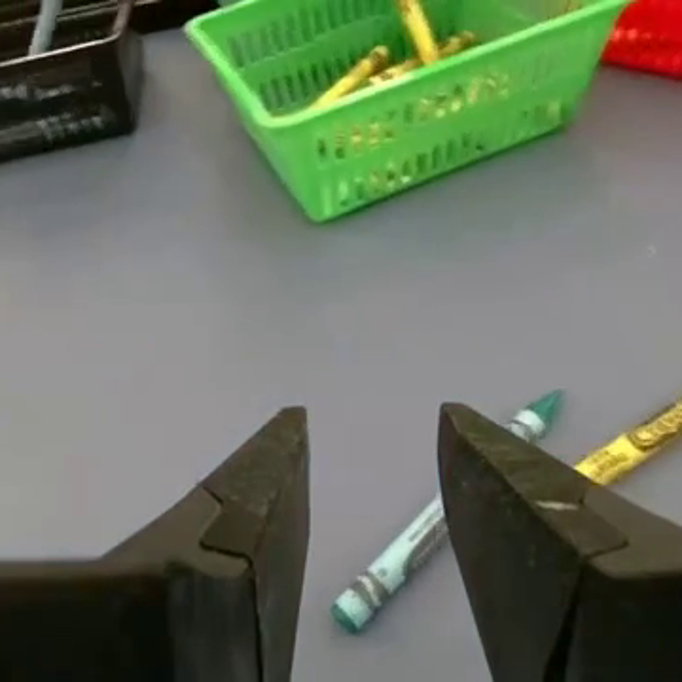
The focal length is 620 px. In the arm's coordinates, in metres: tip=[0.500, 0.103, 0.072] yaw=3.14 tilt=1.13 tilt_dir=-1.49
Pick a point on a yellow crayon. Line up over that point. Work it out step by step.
Yellow crayon: pixel (665, 427)
Spot straight below the gripper: (403, 589)
Error right in the image ~ 0.076 m
Error up in the image ~ 0.036 m
Image right, in the arm's axes = (cos(yaw), sin(yaw)) = (cos(3.14), sin(3.14)) = (-1.000, 0.002)
Image up, in the arm's axes = (-sin(yaw), cos(yaw)) = (-0.002, -1.000)
Move = error right * image right + error up * image up = 0.076 * (-1.000, 0.002) + 0.036 * (-0.002, -1.000) = (-0.076, -0.036) m
Goal = tip + move = (0.500, 0.103) + (-0.076, -0.036) = (0.424, 0.067) m
Length of the move = sqrt((-0.076)**2 + (-0.036)**2) = 0.084 m
Lined up before the move (within 0.02 m)? 0.084 >= 0.02, so no
